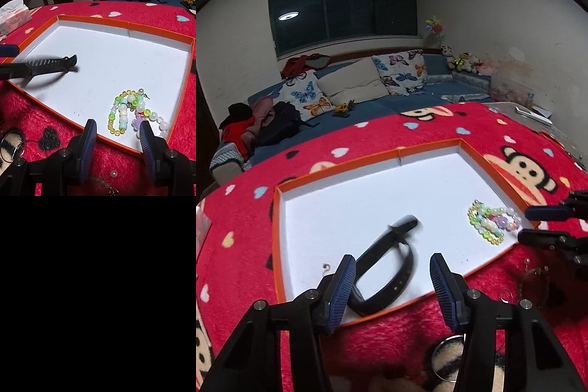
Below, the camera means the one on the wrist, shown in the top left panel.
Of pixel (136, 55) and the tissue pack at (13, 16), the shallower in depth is pixel (136, 55).
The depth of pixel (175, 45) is 21.5 cm.
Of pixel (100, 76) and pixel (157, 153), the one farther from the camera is pixel (100, 76).
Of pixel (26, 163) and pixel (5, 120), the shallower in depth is pixel (26, 163).
